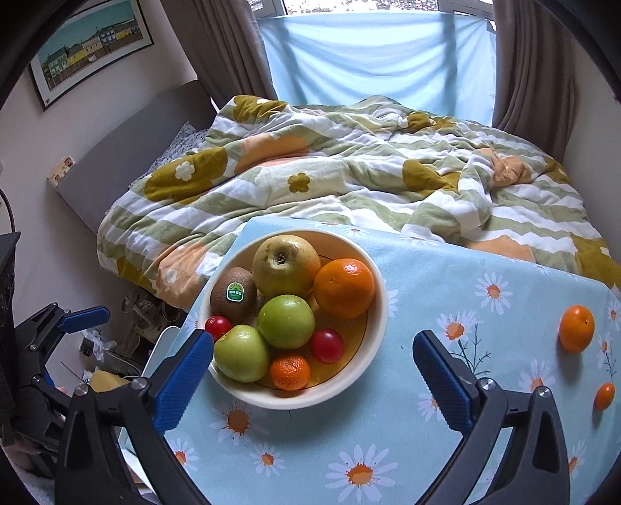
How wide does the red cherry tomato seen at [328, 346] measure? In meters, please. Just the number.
0.032
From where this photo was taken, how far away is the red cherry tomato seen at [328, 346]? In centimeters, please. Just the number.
20.1
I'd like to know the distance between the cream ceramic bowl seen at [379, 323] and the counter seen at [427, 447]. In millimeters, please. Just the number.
133
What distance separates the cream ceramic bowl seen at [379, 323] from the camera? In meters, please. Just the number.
0.200
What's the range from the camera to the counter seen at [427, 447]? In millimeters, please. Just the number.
150
